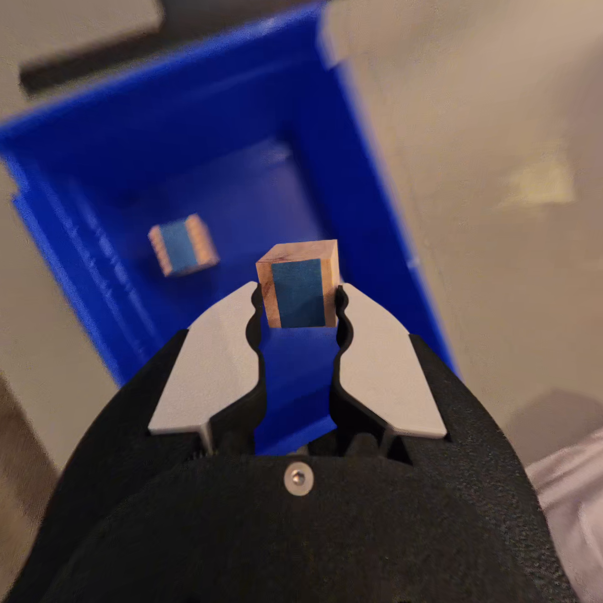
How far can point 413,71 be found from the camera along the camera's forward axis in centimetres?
26.3

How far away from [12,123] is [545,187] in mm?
470

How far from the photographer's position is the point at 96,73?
0.231m

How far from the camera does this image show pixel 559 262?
305 mm

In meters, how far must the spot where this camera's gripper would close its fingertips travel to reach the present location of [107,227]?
0.179

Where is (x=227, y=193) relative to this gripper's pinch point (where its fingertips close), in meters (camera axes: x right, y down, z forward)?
(-0.073, -0.100, 0.108)

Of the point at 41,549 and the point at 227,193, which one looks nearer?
the point at 41,549

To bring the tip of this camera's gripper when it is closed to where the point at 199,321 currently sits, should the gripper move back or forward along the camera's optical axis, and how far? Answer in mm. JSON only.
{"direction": "back", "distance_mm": 48}

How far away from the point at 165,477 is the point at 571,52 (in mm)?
505

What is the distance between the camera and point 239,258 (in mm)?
261

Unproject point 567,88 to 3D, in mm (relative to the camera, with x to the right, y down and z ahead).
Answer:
(298, -239, 284)

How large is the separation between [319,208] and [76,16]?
27.2 centimetres

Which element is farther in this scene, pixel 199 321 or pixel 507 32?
pixel 507 32

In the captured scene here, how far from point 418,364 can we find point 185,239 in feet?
0.673

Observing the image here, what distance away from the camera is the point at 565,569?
0.279m

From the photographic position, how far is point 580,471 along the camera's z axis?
32.7 centimetres

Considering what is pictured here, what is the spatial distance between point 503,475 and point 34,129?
10.17 inches

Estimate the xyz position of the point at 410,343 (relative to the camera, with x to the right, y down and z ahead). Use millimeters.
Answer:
(39, 15, 89)

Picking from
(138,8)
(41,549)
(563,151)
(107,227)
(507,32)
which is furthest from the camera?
(563,151)

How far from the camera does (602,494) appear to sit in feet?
0.978

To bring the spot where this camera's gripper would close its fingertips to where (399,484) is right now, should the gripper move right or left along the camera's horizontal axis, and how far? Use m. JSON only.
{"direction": "right", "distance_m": 0.020}

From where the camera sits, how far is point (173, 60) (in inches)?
5.75

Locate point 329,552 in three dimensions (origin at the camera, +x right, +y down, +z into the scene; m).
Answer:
(0.004, 0.040, 0.041)

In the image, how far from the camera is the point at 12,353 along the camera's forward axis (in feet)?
0.800

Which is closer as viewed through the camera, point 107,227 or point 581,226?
point 107,227

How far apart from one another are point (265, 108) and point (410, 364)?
9.16 inches

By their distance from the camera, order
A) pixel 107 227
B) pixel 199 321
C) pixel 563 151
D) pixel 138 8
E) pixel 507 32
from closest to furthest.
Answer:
pixel 199 321 → pixel 107 227 → pixel 138 8 → pixel 507 32 → pixel 563 151
